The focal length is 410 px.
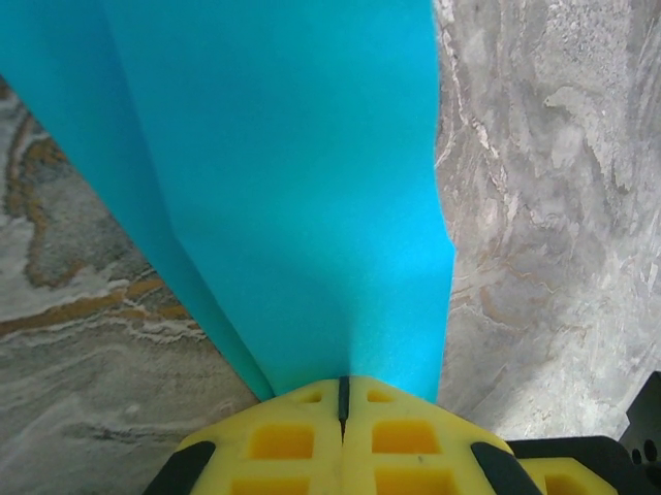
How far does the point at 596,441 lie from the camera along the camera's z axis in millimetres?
114

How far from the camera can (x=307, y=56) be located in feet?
0.214

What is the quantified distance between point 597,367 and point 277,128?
28.8 centimetres

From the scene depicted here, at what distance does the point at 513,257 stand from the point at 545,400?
0.116 metres

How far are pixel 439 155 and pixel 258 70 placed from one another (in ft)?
0.164

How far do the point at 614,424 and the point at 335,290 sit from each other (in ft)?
1.379

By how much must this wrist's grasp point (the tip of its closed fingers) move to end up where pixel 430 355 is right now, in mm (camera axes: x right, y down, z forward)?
(25, -5, 22)

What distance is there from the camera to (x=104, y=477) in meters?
0.063

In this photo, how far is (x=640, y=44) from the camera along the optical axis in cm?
16.1

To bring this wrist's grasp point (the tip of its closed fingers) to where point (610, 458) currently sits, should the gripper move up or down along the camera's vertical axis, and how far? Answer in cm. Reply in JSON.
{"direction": "down", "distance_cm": 2.3}

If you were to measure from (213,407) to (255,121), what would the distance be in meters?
0.050

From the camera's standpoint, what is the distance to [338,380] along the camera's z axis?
0.283 feet

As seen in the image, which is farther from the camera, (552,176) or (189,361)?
(552,176)

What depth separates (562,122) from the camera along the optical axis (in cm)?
13.3

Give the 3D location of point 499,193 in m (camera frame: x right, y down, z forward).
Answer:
(0.048, -0.016, 0.119)

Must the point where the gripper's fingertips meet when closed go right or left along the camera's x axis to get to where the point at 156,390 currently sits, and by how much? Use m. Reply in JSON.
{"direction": "left", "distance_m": 0.030}

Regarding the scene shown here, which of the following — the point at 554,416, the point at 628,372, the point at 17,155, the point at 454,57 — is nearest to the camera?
the point at 17,155

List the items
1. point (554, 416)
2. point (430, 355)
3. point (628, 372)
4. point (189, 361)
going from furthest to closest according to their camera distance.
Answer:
point (628, 372) → point (554, 416) → point (430, 355) → point (189, 361)

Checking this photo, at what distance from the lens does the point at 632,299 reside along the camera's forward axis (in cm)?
28.0

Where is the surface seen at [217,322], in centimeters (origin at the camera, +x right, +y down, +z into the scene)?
(-2.0, 1.3, 6.8)

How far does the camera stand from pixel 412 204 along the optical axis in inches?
3.62

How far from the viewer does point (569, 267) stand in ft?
0.580

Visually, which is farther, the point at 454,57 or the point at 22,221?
the point at 454,57

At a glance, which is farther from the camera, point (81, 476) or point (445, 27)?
point (445, 27)

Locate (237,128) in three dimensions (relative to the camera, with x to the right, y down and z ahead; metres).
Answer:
(-0.015, -0.018, 0.062)

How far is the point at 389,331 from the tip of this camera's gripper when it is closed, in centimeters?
2.0

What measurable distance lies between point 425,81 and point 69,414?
0.085m
